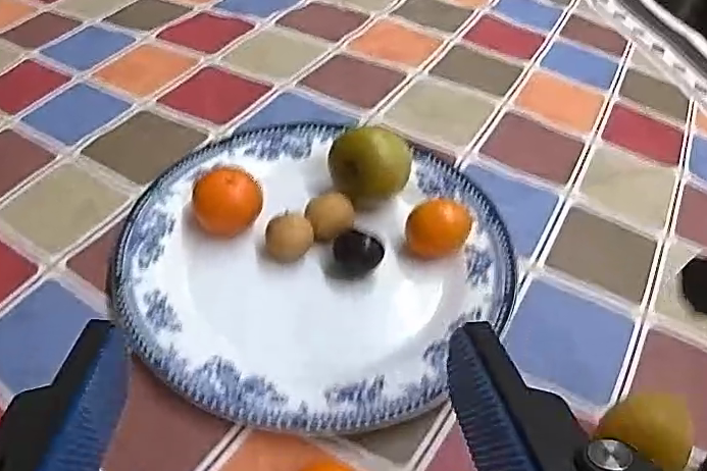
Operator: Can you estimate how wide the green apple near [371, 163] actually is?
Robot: around 1.9 in
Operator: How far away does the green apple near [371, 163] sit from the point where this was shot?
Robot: around 13.9 in
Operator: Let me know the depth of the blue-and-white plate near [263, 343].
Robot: around 11.9 in
